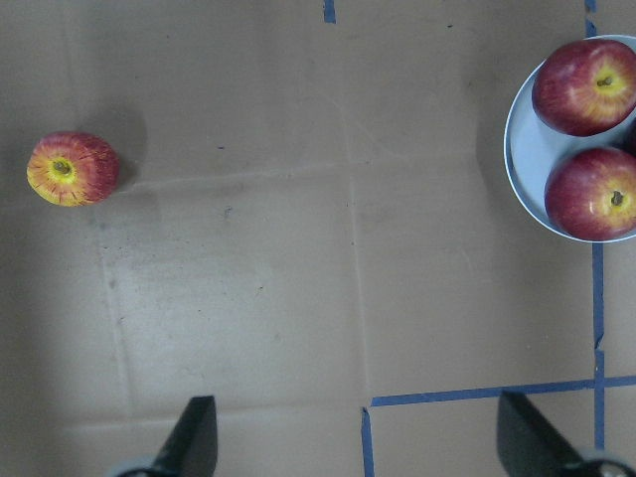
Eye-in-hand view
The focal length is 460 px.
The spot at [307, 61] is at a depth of 43.0 centimeters.
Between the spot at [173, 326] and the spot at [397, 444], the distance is 26.1 centimeters.
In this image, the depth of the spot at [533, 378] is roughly 46.6 centimeters.
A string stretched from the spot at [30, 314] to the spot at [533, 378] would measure 51.4 centimeters.
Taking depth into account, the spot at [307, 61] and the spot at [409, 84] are 9.8 centimeters apart.
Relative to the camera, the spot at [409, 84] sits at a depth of 43.1 centimeters.
